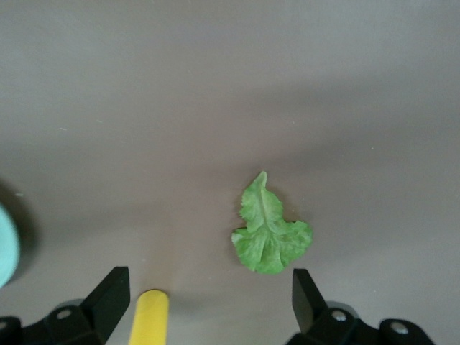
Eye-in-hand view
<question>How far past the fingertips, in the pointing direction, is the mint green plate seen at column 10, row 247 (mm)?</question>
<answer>about 188 mm</answer>
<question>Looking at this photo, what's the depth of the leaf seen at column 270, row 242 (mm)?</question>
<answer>about 424 mm</answer>
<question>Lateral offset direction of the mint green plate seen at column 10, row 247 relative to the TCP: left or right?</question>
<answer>left</answer>
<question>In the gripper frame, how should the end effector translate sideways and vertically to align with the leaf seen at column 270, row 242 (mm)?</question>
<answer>right: 72 mm, then down: 75 mm</answer>
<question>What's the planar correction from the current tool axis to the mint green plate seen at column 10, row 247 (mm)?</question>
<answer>left: 272 mm, then down: 57 mm</answer>
